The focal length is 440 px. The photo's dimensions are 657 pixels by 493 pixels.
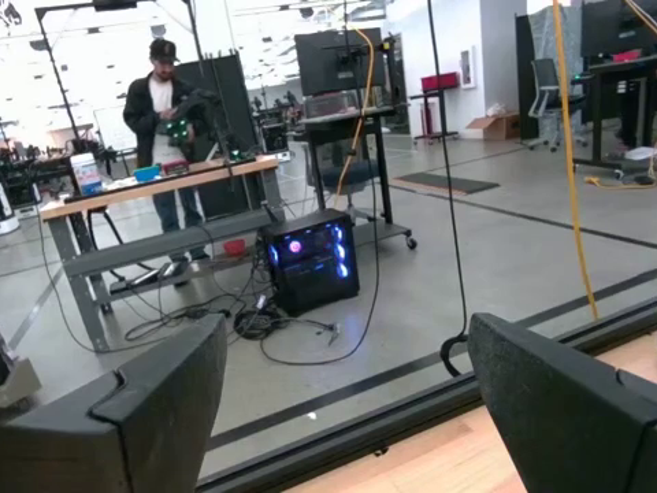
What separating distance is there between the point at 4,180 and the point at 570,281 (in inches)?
176.18

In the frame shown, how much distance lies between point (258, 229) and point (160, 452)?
2.127 metres

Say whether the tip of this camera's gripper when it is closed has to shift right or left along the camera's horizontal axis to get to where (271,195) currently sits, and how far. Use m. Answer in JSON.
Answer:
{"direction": "left", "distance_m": 0.282}

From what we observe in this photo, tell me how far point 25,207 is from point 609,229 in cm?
463.9

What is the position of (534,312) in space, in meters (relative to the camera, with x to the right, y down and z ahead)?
(0.820, 0.266, 1.807)

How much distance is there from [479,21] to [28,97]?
4.234 m

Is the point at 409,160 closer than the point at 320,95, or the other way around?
the point at 320,95

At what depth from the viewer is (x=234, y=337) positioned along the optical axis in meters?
1.979

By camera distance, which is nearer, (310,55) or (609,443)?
(609,443)

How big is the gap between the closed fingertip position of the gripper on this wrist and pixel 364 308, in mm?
1962

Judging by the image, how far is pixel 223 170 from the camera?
167.5cm

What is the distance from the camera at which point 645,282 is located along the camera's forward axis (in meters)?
1.879

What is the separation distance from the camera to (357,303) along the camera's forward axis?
211.4cm

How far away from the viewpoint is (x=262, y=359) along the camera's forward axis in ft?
5.887

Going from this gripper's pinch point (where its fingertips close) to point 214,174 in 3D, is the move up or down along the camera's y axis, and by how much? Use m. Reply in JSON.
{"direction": "up", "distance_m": 0.291}

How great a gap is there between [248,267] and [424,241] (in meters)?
1.080

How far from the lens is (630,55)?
9.673 ft

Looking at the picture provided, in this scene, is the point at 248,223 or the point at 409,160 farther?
the point at 409,160

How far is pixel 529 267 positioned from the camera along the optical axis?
2171 millimetres

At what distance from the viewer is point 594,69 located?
3040 mm

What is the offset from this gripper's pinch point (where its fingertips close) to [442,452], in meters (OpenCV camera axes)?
(0.079, 0.130, 0.216)

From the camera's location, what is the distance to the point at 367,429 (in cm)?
34.1

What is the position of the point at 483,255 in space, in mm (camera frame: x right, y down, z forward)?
(813, 48, 2376)

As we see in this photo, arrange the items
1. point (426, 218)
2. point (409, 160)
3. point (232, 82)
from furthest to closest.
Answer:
point (409, 160) → point (426, 218) → point (232, 82)

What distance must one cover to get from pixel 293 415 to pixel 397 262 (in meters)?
1.243

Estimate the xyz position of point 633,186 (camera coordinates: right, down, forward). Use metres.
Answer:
(1.981, -0.387, 2.980)

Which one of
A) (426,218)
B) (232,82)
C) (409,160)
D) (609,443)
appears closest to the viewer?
(609,443)
